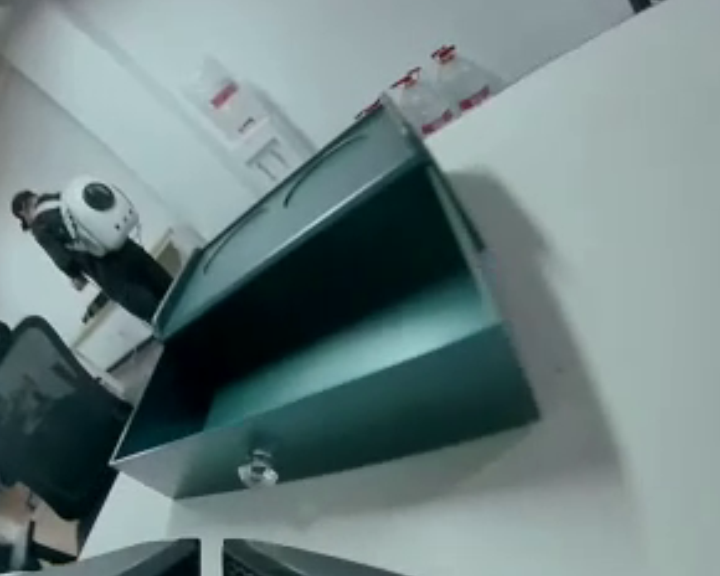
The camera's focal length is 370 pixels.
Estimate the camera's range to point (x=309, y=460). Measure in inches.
6.7 inches
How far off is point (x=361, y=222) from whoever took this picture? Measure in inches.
8.8 inches
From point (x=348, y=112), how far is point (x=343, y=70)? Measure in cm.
25.3 centimeters
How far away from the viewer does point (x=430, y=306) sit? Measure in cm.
22.9 centimeters
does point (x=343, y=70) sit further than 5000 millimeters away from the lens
No
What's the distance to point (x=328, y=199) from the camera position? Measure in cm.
23.2 centimeters
